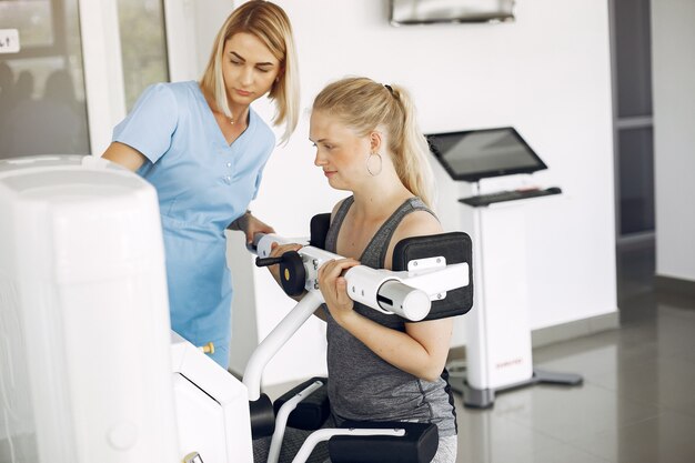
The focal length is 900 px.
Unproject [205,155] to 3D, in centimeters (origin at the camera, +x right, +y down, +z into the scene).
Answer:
(-34, -18, 214)

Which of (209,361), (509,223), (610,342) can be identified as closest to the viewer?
(209,361)

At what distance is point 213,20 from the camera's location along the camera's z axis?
396 cm

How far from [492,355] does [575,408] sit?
414mm

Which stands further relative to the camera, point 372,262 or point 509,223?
point 509,223

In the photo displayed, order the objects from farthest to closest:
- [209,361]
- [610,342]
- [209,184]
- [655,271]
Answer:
1. [655,271]
2. [610,342]
3. [209,184]
4. [209,361]

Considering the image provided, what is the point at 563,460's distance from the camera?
10.9ft

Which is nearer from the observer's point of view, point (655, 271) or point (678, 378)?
point (678, 378)

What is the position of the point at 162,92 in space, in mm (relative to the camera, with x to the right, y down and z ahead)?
(-426, -320, 2072)

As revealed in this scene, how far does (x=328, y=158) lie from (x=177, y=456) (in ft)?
3.57

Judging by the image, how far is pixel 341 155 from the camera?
1.85 metres

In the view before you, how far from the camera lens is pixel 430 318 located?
1.26 meters

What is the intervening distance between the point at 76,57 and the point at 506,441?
2.43 m

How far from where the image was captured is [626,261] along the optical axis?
6.72 m

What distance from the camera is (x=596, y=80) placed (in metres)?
4.84

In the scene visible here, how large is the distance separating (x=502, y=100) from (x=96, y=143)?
2.00 m

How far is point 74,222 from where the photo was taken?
72cm

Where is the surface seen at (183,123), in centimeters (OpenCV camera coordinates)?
(-38, -25, 209)

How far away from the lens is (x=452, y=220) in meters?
4.47

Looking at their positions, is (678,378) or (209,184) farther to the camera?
(678,378)

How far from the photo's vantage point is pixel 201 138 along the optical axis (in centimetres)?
213

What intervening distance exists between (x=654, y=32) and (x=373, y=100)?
4.33m

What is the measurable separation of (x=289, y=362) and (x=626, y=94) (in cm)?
414
